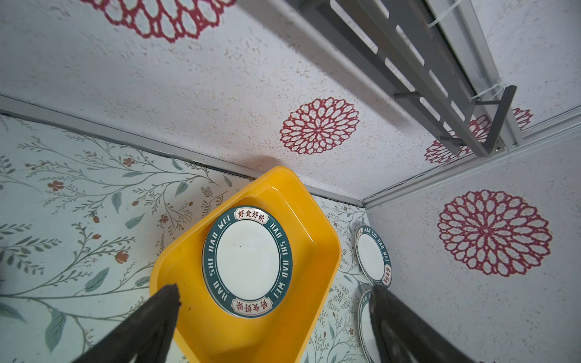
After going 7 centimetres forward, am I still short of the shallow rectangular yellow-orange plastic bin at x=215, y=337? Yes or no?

Yes

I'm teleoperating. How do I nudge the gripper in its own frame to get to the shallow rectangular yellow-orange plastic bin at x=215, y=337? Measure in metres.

left: 0.088, down: 0.259 and forward: 0.120

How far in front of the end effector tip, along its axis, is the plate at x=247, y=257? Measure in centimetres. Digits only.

21.7

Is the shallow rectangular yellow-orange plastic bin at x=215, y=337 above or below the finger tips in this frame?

Below

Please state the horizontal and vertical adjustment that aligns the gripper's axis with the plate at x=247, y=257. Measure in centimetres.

left: 4.6 and down: 20.3

